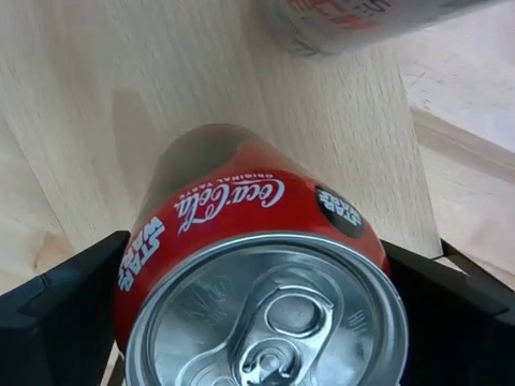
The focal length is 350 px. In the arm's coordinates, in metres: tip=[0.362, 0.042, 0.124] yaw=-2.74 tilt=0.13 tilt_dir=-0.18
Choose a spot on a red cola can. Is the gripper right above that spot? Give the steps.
Red cola can: at (259, 301)
Going straight down, the gripper lands at: (249, 250)
Error right in the image ≈ 0.003 m
Error up in the image ≈ 0.009 m (as if seen from straight overhead; perspective puts the point's pixel below the landing spot)
Image right, in the arm's axes = (cos(yaw), sin(yaw)) = (cos(-2.74), sin(-2.74)) = (-0.920, -0.391)
Image up, in the arm's axes = (-sin(yaw), cos(yaw)) = (0.391, -0.920)
Move = error right · image right + error up · image up = 0.003 · (-0.920, -0.391) + 0.009 · (0.391, -0.920) = (0.001, -0.009) m
Goal = tip + move = (0.362, 0.042) + (0.001, -0.009) = (0.363, 0.033) m
Length of the move = √(0.001² + (-0.009)²) = 0.009 m
Lined up (within 0.02 m)? 0.009 < 0.02, so yes
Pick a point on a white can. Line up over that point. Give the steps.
White can: at (323, 27)
Going straight down, the gripper lands at: (249, 250)
Error right in the image ≈ 0.021 m
Error up in the image ≈ 0.066 m
Image right, in the arm's axes = (cos(yaw), sin(yaw)) = (cos(-2.74), sin(-2.74)) = (-0.920, -0.391)
Image up, in the arm's axes = (-sin(yaw), cos(yaw)) = (0.391, -0.920)
Move = error right · image right + error up · image up = 0.021 · (-0.920, -0.391) + 0.066 · (0.391, -0.920) = (0.006, -0.069) m
Goal = tip + move = (0.362, 0.042) + (0.006, -0.069) = (0.368, -0.027) m
Length of the move = √(0.006² + (-0.069)²) = 0.069 m
Lined up to begin with (within 0.02 m)? 0.069 ≥ 0.02, so no
